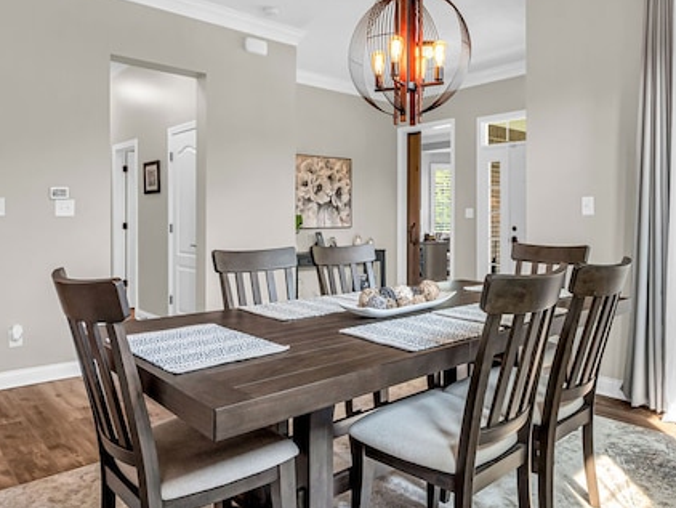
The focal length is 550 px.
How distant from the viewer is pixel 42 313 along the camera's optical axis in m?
3.87

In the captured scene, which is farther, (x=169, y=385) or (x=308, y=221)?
(x=308, y=221)

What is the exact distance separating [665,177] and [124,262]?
609 cm

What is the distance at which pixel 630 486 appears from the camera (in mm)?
2255

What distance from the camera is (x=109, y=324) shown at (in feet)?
4.28

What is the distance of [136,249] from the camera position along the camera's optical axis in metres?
6.63

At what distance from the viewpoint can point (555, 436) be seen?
181 centimetres

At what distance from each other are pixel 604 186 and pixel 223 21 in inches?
127

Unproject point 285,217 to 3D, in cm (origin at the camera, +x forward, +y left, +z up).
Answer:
(506, 47, 34)

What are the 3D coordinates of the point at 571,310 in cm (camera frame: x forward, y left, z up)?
(166, -71, -17)

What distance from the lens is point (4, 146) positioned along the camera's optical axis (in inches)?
144

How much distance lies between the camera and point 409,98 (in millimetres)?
2264

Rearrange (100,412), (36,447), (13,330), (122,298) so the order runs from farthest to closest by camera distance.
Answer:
(13,330), (36,447), (100,412), (122,298)

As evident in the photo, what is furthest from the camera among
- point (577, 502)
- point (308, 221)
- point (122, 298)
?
point (308, 221)

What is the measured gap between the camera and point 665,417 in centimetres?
297

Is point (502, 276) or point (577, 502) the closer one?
point (502, 276)

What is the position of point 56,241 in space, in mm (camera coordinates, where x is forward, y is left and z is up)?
(3889, 1915, 93)

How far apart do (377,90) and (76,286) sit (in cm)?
151

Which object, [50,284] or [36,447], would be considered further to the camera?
[50,284]

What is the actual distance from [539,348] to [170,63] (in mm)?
3730

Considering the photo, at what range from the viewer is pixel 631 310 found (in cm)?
313

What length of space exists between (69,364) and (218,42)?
2725mm

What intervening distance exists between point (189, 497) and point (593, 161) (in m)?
3.04
